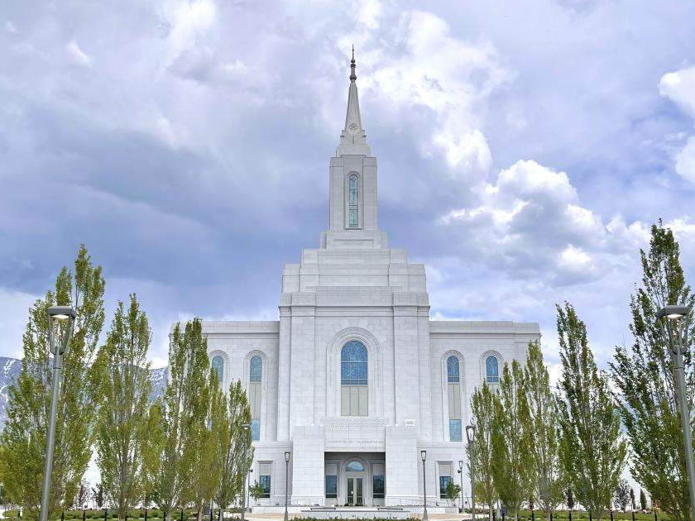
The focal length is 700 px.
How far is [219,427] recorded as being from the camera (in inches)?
1303

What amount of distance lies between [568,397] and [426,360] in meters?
36.2

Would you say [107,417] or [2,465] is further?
[107,417]

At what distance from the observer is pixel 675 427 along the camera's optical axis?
17496 mm

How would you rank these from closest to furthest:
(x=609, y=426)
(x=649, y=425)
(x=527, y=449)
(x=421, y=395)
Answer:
(x=649, y=425), (x=609, y=426), (x=527, y=449), (x=421, y=395)

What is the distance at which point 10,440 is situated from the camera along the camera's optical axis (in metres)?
18.9

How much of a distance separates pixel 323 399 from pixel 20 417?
129 feet

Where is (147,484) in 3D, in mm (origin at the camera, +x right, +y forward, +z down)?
(-6452, 22683, 7226)

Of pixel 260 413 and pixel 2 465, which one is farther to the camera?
pixel 260 413

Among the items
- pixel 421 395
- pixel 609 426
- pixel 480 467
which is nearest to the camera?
pixel 609 426

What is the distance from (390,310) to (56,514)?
41325 millimetres

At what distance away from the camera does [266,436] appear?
5829 centimetres

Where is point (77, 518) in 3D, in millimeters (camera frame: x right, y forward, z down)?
(-16866, 43853, 16142)

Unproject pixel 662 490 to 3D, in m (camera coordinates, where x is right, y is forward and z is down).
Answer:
(7.81, 17.60, 5.72)

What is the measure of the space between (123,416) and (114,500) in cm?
271

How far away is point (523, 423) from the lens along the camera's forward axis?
30.6m

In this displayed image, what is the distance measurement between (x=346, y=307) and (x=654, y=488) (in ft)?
138

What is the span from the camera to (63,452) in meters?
18.9

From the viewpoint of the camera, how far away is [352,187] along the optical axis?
66322 millimetres

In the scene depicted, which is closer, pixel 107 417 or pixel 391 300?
pixel 107 417

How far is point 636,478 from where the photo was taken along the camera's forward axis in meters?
18.4

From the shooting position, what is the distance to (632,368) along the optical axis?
62.0 ft

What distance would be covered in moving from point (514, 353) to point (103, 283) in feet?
151
